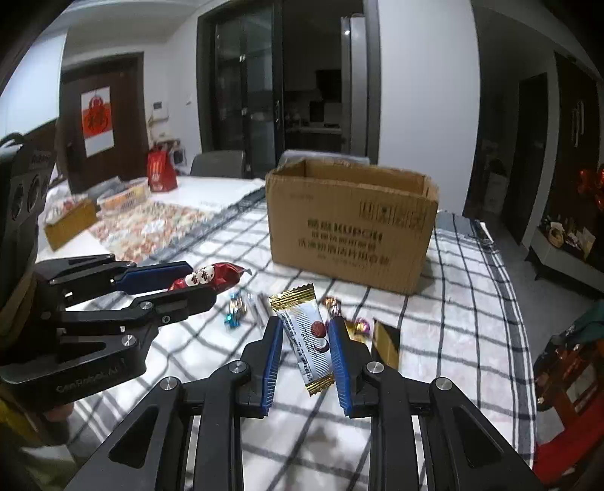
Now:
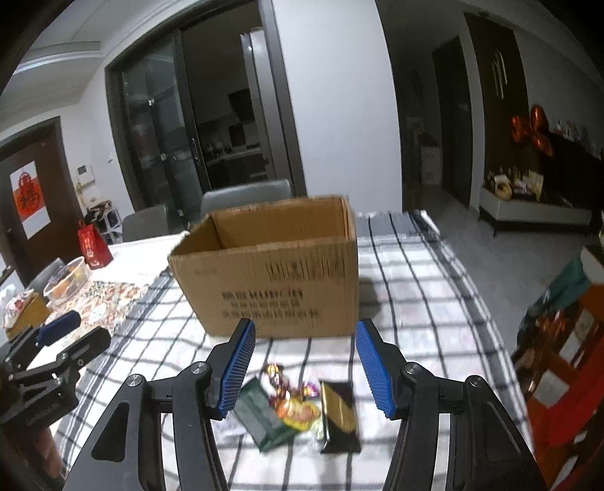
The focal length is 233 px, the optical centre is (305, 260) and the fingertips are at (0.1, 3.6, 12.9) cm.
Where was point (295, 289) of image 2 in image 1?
[377, 231]
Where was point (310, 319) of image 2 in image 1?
[379, 266]
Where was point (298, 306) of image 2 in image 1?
[374, 249]
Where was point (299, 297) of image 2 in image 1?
[378, 241]
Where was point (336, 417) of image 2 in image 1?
[385, 353]
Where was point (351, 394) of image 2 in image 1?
[399, 340]
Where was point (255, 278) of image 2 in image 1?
[346, 212]
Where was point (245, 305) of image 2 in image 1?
[325, 237]
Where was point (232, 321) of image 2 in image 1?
[304, 250]
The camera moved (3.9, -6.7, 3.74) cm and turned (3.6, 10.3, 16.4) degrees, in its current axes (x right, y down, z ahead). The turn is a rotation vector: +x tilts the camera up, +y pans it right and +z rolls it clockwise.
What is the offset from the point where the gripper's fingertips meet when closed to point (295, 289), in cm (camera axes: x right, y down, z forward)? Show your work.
Same point in image 1: (377, 231)
Lens distortion: small
With the camera's turn undone = (377, 231) rotated by (-3.6, -10.3, -16.4) degrees = (325, 234)
Disparity in y = 234 - 289 = -55 px
Pixels from centre = 234 - 260 = -26 px
Depth = (focal length * move down - pixels from centre * move ahead) / disparity = (233 * (-6.7) - (-26) * 3.74) / (-55) = (-1561.1 - (-97.24)) / (-55) = -1463.86 / (-55) = 26.6 cm
Right of the camera = (x - centre x) * depth / focal length = (295 - 305) * 26.6 / 233 = -1.1 cm
Down from the camera = (y - centre y) * depth / focal length = (289 - 260) * 26.6 / 233 = 3.3 cm
From the fingertips = (right, down, depth) - fingertips = (-1.1, 3.3, 26.6) - (0.1, 3.6, 12.9) = (-1.2, -0.3, 13.7) cm
Would the fingertips close on that exact spot? no
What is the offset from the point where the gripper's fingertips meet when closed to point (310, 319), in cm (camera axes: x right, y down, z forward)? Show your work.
Same point in image 1: (379, 266)
Lens distortion: small
With the camera's turn undone = (379, 266) rotated by (-3.6, -10.3, -16.4) degrees = (336, 265)
Disparity in y = 265 - 319 = -54 px
Pixels from centre = 265 - 260 = 5 px
Depth = (focal length * move down - pixels from centre * move ahead) / disparity = (233 * (-6.7) - 5 * 3.74) / (-54) = (-1561.1 - 18.7) / (-54) = -1579.8 / (-54) = 29.3 cm
Right of the camera ≈ 0.7 cm
Down from the camera ≈ 7.6 cm
From the fingertips = (right, down, depth) - fingertips = (0.7, 7.6, 29.3) - (0.1, 3.6, 12.9) = (0.6, 4.0, 16.4) cm
Would the fingertips close on that exact spot? no
